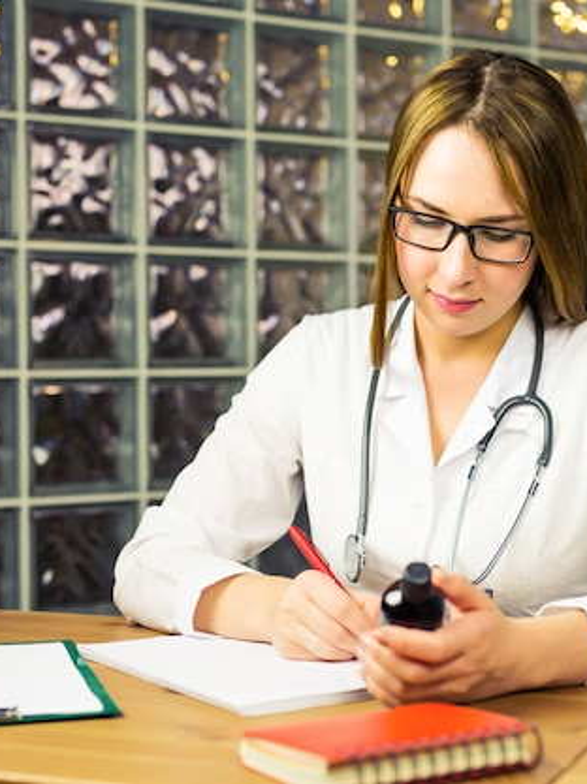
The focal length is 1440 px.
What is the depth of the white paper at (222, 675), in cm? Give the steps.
Opposite edges: (78, 650), (368, 695)
True size ≈ 30.8 cm
Size in the image = √((368 - 78)² + (695 - 650)²) = 293 px
Distance from the camera = focal length × true size / size in the image = 1440 × 30.8 / 293 = 151.4 cm
